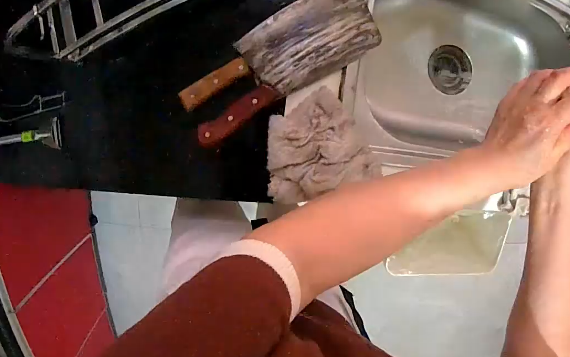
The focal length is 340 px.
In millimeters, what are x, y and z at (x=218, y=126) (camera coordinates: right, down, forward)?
(-93, -71, 461)

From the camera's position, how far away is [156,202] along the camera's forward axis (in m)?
1.33

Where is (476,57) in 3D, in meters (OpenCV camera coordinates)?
(0.399, -0.266, 0.613)

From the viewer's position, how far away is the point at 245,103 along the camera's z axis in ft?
1.51

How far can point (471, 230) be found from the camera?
720 mm

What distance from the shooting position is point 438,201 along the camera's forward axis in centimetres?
28.5

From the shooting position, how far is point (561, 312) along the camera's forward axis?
0.25m

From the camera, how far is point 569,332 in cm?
24.7

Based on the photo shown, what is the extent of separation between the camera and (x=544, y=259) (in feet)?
0.89

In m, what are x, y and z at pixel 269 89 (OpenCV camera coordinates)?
(-0.023, -0.122, 0.460)

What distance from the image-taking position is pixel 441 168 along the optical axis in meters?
0.29

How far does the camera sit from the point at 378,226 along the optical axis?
10.85 inches
